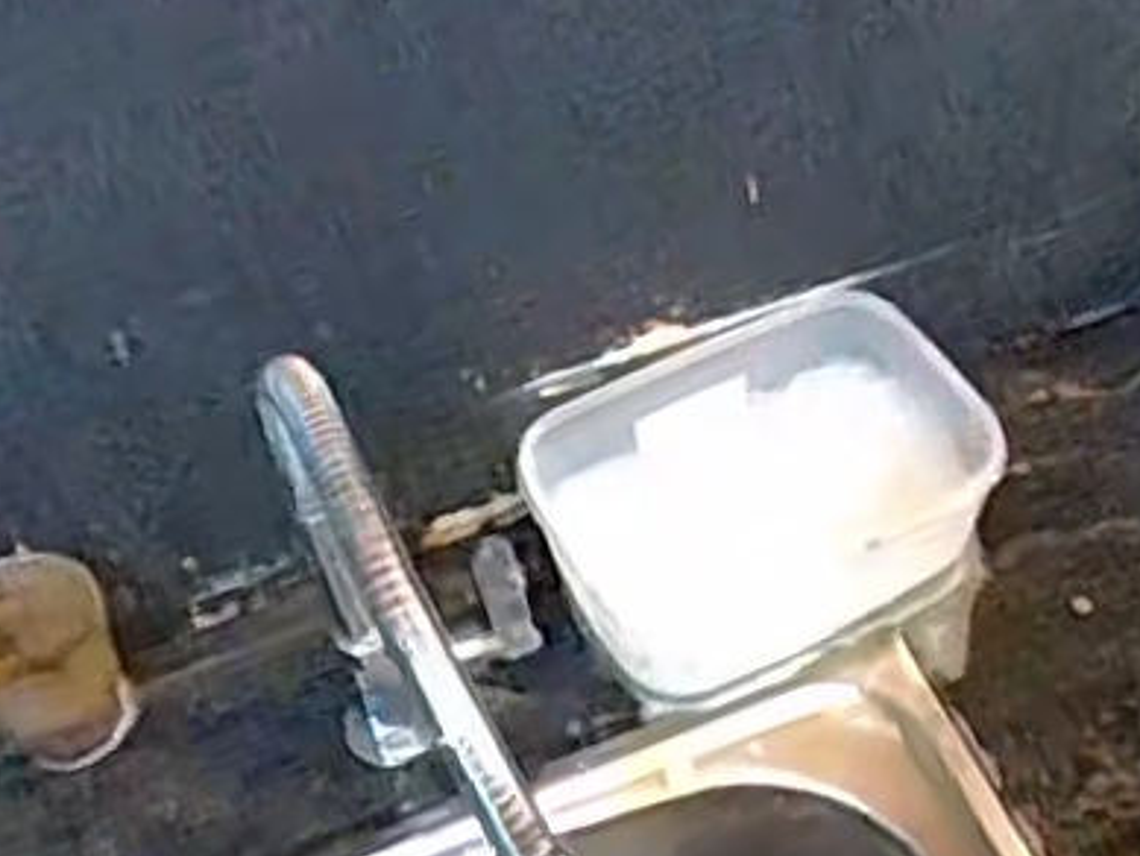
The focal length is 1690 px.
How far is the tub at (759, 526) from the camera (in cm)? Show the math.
Endpoints: (516, 472), (1006, 472)
Real size ≈ 22.9 cm
Apparent size = 1006 − 516 = 490 px
Distance = focal length × real size / apparent size = 1690 × 22.9 / 490 = 79.0 cm
